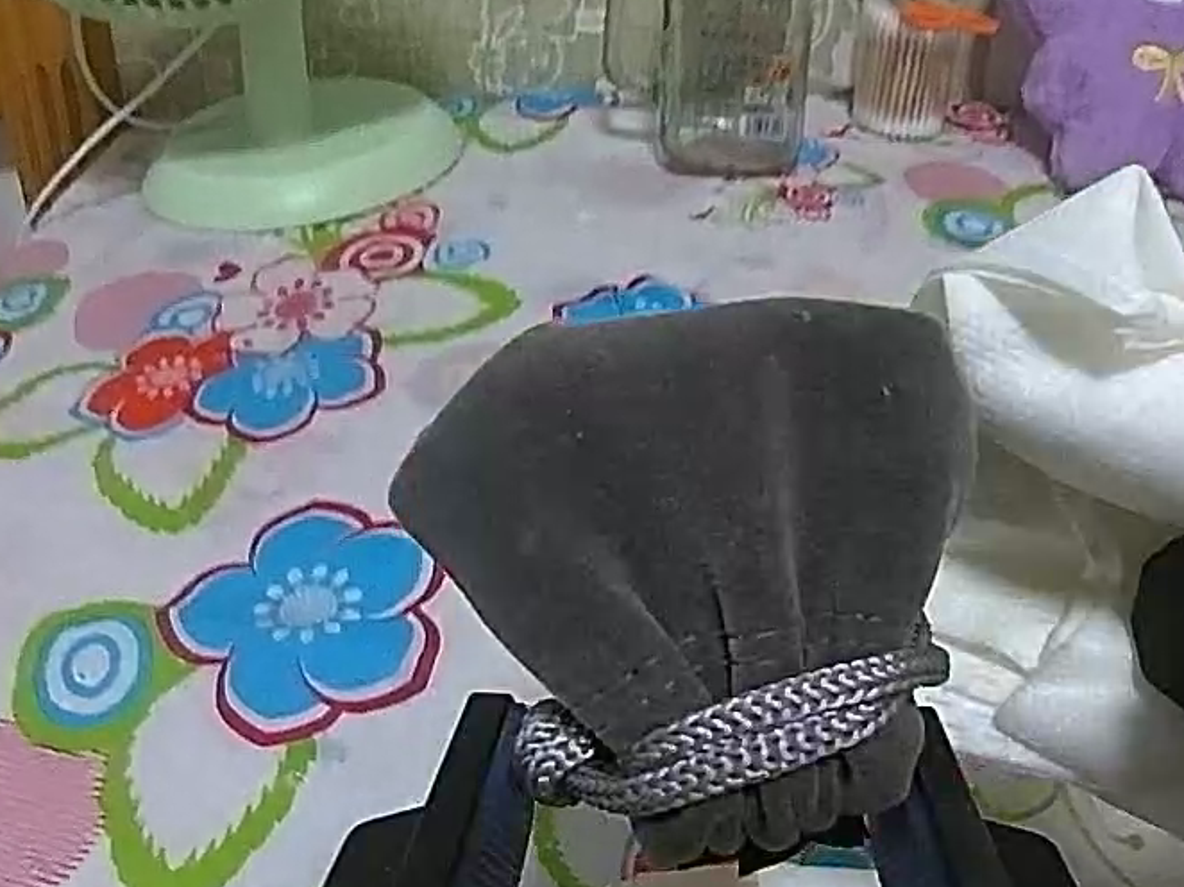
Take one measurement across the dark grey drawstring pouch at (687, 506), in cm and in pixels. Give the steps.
Physical size ≈ 5.0 cm
Edges: (665, 317), (728, 856)
Size in pixels = √((728 - 665)² + (856 - 317)²) = 543 px
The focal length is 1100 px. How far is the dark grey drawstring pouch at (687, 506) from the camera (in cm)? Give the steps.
Depth = focal length × physical size / size in pixels = 1100 × 5.0 / 543 = 10.1 cm
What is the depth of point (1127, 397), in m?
0.106
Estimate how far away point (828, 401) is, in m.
0.101
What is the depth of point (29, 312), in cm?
42.6
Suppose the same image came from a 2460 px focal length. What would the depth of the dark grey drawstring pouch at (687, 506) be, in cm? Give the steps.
Depth = focal length × physical size / size in pixels = 2460 × 5.0 / 543 = 22.7 cm
